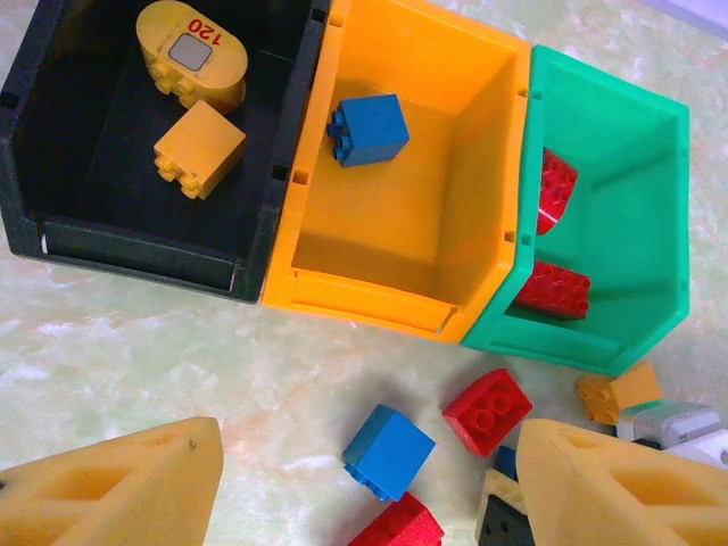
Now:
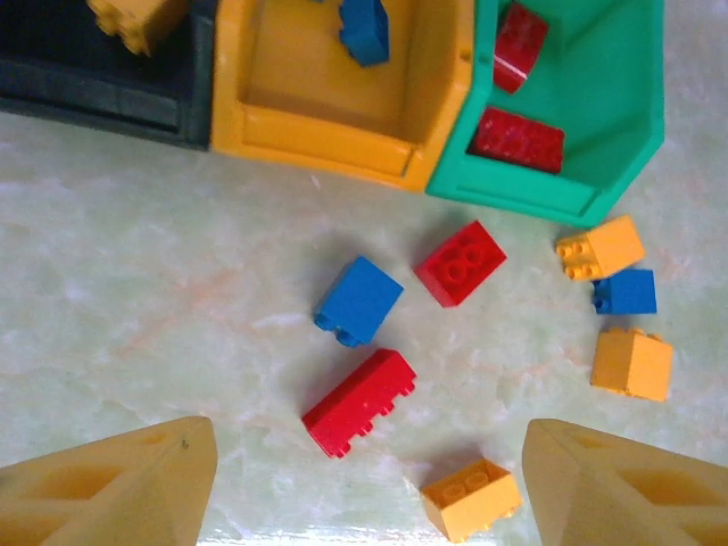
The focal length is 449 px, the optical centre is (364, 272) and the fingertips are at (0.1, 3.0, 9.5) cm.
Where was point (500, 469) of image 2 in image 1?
out of view
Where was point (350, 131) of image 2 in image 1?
[394, 292]
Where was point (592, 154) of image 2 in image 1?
[617, 304]
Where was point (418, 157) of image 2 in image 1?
[456, 317]
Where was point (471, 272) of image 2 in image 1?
[498, 421]
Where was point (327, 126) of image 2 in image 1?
[373, 289]
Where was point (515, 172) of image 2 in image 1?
[546, 329]
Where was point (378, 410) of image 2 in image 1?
out of view
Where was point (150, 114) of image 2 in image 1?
[204, 272]
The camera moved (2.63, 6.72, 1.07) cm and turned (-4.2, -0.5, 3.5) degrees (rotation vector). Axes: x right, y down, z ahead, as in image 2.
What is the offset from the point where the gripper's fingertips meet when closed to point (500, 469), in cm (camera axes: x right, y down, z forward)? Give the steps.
In image 1: out of view, so can't triangulate
Estimated depth: about 26.5 cm
Right of the camera: about 8.2 cm
Down from the camera: about 11.7 cm
Offset = (right, down, depth) - fingertips = (8.2, 11.7, 26.5) - (0.1, 3.0, 9.5) = (8.1, 8.7, 17.0) cm
Would the fingertips close on that exact spot? no
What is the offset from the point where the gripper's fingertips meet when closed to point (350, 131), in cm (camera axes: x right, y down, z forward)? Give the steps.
In image 1: (394, 292)
Lens distortion: small
With the camera's turn undone = (394, 292) rotated by (4.2, 0.5, -3.5) degrees = (398, 257)
Shift in y = 257 - 131 = 126 px
Pixels from centre = 257 - 272 = -15 px
Depth = (focal length * move down - pixels from centre * move ahead) / shift = (449 * 6.72 - (-15) * 1.07) / 126 = (3017.28 - (-16.05)) / 126 = 3033.33 / 126 = 24.1 cm
Right of the camera = (x - centre x) * depth / focal length = (350 - 364) * 24.1 / 449 = -0.8 cm
Down from the camera = (y - centre y) * depth / focal length = (131 - 272) * 24.1 / 449 = -7.6 cm
Offset = (right, down, depth) - fingertips = (-0.8, -7.6, 24.1) - (0.1, 3.0, 9.5) = (-0.9, -10.6, 14.6) cm
Would the fingertips close on that exact spot? no
